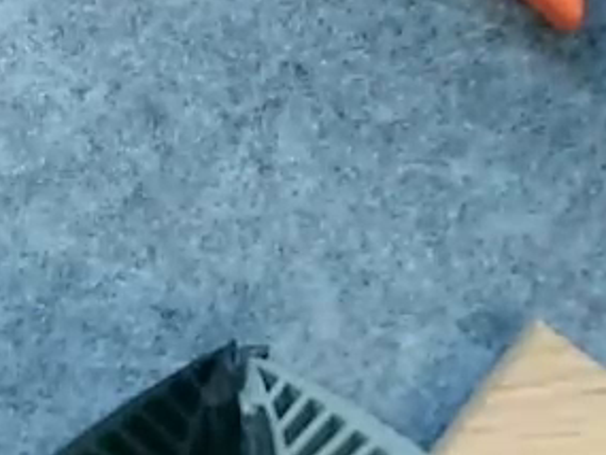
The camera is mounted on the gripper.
camera to pixel x=205, y=417 distance pls

Approx. 114mm.

camera to pixel x=241, y=349 distance pls

Approx. 127mm.

Kindly provide the distance between pixel x=241, y=349 and pixel x=558, y=105.

Approx. 52mm.

